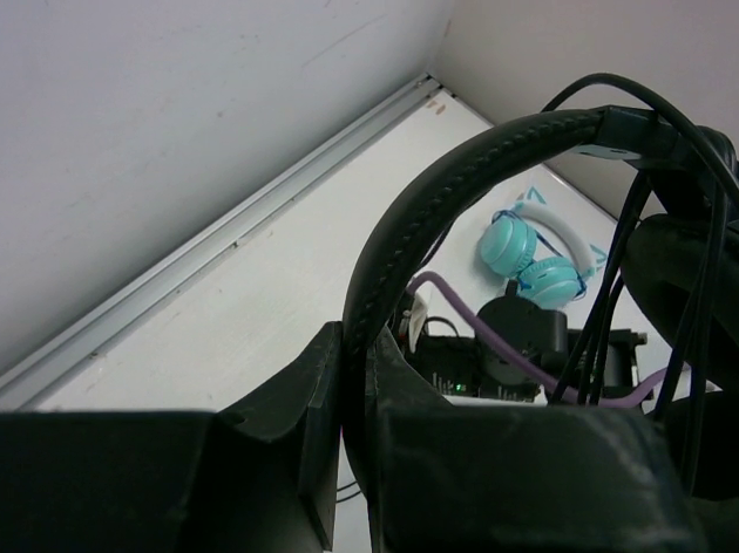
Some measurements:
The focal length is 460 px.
> Give the range difference of the point at 630,252 relative to the black over-ear headphones at 487,151.
Around 4 centimetres
> Give the range difference of the point at 194,140 relative to the point at 46,65.
Around 18 centimetres
> Give the range difference of the point at 529,220 relative to the point at 154,285.
Around 17 centimetres
> Give the range difference of the point at 73,383 relative to the point at 665,143.
Around 35 centimetres
